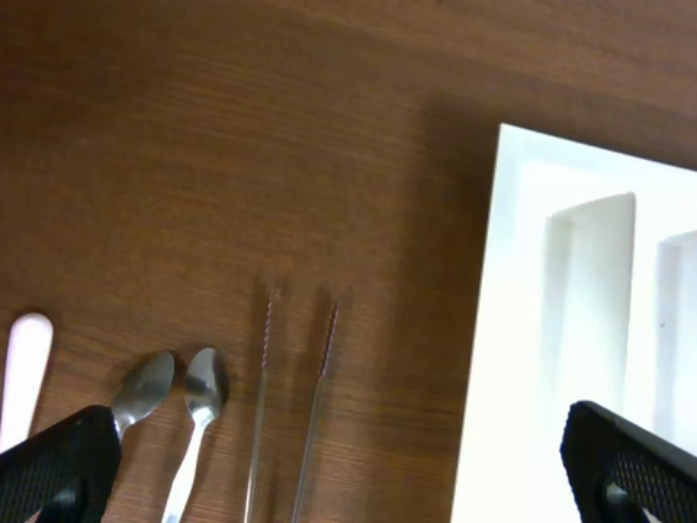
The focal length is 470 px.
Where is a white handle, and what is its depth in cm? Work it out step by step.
Location: (31, 331)
Opposite edges: (4, 381), (40, 386)
Size in the image = sqrt((40 - 4)^2 + (386 - 381)^2) = 36 px
Physical size: about 2.0 cm
Depth = focal length * physical size / size in the image = 470 * 2.0 / 36 = 26.1 cm
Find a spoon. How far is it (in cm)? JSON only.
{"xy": [141, 397], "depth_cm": 26.4}
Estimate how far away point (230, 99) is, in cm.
31.9
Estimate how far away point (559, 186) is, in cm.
29.7
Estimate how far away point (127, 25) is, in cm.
32.2
